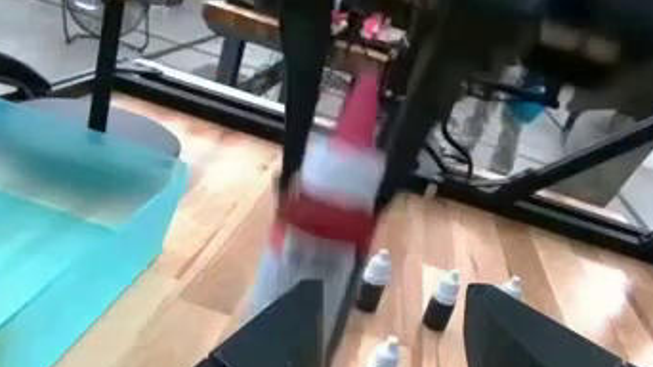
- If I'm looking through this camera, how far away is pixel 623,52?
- Roughly 0.216 metres from the viewpoint.
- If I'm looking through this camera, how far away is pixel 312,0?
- Roughly 0.198 metres from the viewpoint.
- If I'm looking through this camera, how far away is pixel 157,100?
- Roughly 0.793 metres from the viewpoint.
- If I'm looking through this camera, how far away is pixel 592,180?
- Roughly 0.824 metres from the viewpoint.
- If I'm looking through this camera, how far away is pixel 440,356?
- Roughly 0.454 metres from the viewpoint.
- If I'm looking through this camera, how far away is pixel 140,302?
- Roughly 0.409 metres from the viewpoint.
